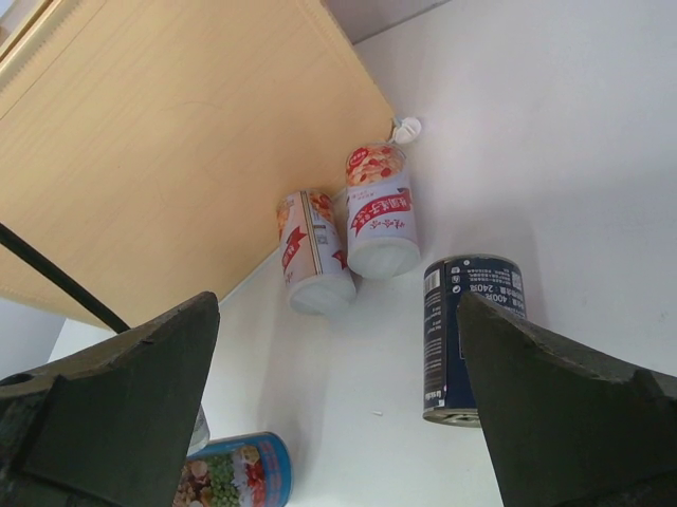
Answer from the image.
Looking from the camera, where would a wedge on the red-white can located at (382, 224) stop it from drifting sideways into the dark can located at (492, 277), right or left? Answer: right
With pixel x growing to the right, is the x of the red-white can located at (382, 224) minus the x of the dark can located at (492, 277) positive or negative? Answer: negative
